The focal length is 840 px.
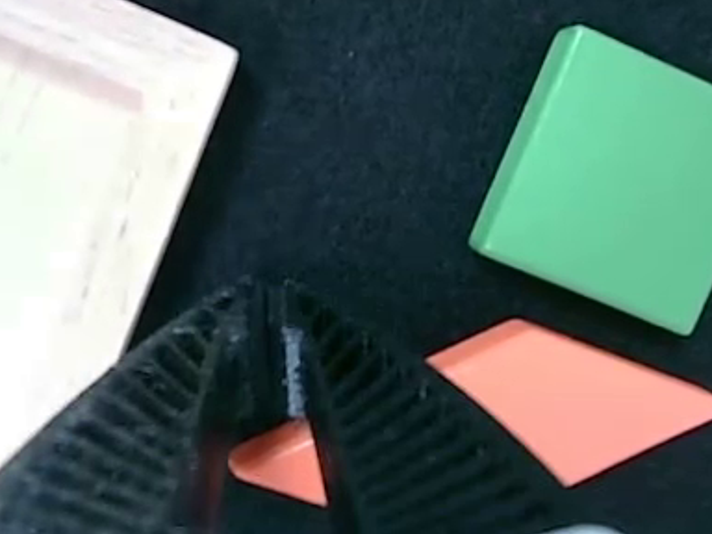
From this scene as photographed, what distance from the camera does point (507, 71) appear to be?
0.127 m

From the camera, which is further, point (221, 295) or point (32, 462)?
point (221, 295)

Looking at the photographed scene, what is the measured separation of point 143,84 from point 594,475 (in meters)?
0.094

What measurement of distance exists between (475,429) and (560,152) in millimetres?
44

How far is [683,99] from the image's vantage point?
0.402 feet

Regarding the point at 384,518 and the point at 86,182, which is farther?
the point at 86,182

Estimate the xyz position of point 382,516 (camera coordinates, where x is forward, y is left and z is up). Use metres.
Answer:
(0.088, -0.003, -0.025)

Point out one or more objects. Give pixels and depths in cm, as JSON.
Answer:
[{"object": "orange parallelogram", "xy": [579, 399], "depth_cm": 12.9}, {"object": "smooth green square", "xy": [625, 180], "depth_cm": 12.4}]

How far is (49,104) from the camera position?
0.387 ft

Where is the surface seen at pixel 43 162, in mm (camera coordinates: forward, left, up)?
(119, 45, 15)

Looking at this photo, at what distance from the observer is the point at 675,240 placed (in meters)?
0.126

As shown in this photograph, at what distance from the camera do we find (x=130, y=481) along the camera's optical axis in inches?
3.61

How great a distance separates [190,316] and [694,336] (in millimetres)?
81

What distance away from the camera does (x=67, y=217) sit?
12.1 centimetres

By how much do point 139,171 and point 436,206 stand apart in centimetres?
4.5

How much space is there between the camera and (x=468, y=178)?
0.424ft

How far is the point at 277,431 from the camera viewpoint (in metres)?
0.127

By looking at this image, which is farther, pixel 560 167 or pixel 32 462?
pixel 560 167
